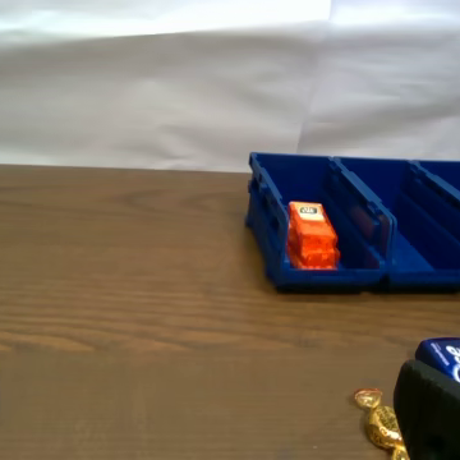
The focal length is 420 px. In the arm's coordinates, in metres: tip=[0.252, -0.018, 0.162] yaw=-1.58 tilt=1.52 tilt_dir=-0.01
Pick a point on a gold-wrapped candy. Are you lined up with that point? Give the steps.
Gold-wrapped candy: at (383, 435)
Going straight down, the gripper lands: below the picture
Error right in the picture ≈ 0.134 m
Error up in the picture ≈ 0.108 m
Picture right, in the arm's axes = (cos(yaw), sin(yaw)) = (cos(-1.58), sin(-1.58)) = (-0.009, -1.000)
Picture up, in the arm's axes = (-sin(yaw), cos(yaw)) = (1.000, -0.009)
Move = error right × picture right + error up × picture up = 0.134 × (-0.009, -1.000) + 0.108 × (1.000, -0.009) = (0.107, -0.135) m
Goal = tip + move = (0.252, -0.018) + (0.107, -0.135) = (0.359, -0.153) m
Distance to move = √(0.107² + (-0.135)²) = 0.172 m
Lined up (within 0.02 m)? 0.172 ≥ 0.02, so no
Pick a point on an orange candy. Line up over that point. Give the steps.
Orange candy: at (313, 253)
Going straight down, the gripper lands: below the picture
Error right in the picture ≈ 0.117 m
Error up in the picture ≈ 0.283 m
Picture right, in the arm's axes = (cos(yaw), sin(yaw)) = (cos(-1.58), sin(-1.58)) = (-0.009, -1.000)
Picture up, in the arm's axes = (-sin(yaw), cos(yaw)) = (1.000, -0.009)
Move = error right × picture right + error up × picture up = 0.117 × (-0.009, -1.000) + 0.283 × (1.000, -0.009) = (0.282, -0.120) m
Goal = tip + move = (0.252, -0.018) + (0.282, -0.120) = (0.534, -0.138) m
Distance to move = √(0.282² + (-0.120)²) = 0.306 m
Lined up already (within 0.02 m)? 0.306 ≥ 0.02, so no
